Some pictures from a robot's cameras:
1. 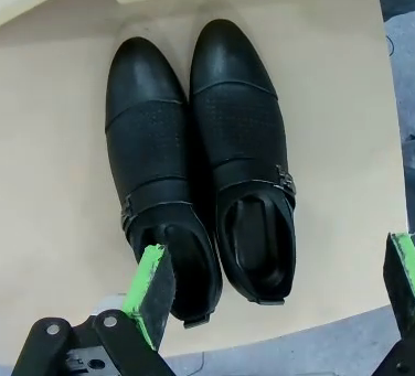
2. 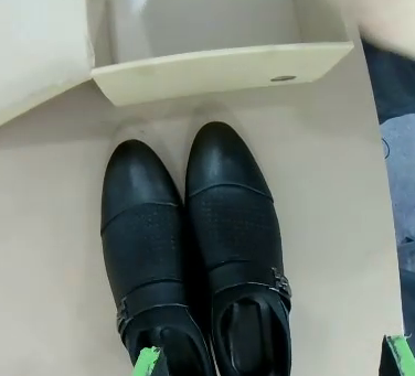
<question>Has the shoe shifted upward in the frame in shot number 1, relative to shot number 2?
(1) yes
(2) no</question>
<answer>(1) yes</answer>
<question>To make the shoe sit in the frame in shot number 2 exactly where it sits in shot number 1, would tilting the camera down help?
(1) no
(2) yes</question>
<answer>(2) yes</answer>
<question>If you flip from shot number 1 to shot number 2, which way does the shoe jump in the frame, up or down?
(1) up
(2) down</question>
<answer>(2) down</answer>
